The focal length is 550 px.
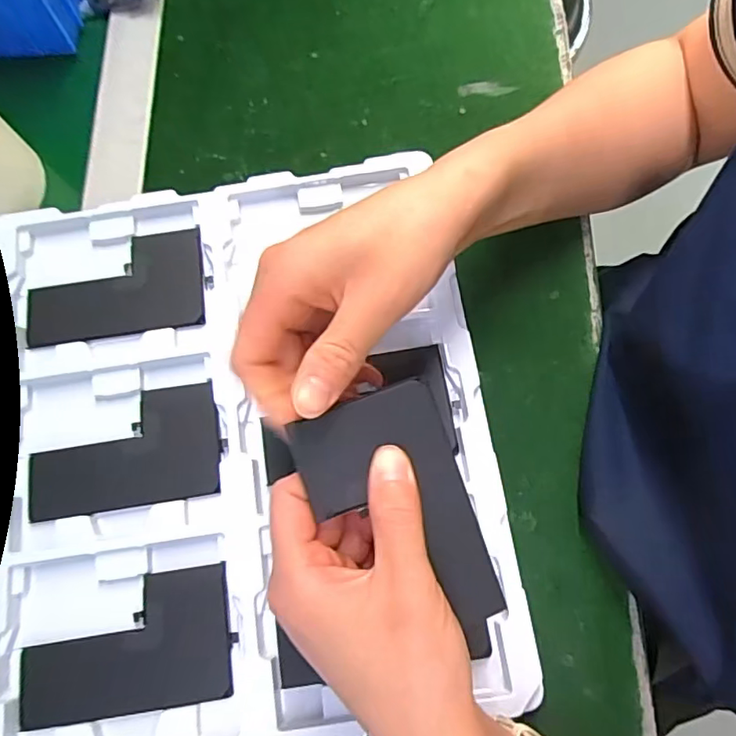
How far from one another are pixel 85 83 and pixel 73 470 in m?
0.311

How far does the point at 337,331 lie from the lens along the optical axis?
22.1 cm

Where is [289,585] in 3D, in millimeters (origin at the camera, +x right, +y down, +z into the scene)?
(-30, 82, 209)

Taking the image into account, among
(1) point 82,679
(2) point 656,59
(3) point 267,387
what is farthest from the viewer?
(2) point 656,59

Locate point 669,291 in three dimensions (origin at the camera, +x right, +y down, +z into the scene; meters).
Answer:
(0.152, -0.039, 0.279)

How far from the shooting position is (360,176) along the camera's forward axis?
0.350 meters

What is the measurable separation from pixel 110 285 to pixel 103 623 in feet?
0.636

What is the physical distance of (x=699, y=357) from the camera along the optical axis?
242 mm

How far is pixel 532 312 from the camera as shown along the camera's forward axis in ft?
1.128

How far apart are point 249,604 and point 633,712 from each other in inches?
8.03

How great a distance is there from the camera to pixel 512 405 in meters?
0.329

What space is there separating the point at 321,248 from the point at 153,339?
0.518ft

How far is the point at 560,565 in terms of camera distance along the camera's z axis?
0.298m

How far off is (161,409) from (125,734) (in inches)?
6.43

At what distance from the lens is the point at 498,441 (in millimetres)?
326

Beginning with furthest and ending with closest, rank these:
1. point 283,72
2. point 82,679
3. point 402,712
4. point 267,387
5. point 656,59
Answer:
point 283,72 → point 656,59 → point 82,679 → point 267,387 → point 402,712

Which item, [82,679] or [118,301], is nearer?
[82,679]

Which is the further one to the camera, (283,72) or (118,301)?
(283,72)

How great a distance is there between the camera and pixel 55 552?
0.959 ft

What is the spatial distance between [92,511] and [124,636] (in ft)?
0.222

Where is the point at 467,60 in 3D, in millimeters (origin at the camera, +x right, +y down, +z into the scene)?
(72, -220, 396)

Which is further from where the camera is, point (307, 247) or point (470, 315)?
point (470, 315)

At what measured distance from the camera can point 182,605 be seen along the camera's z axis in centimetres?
29.0
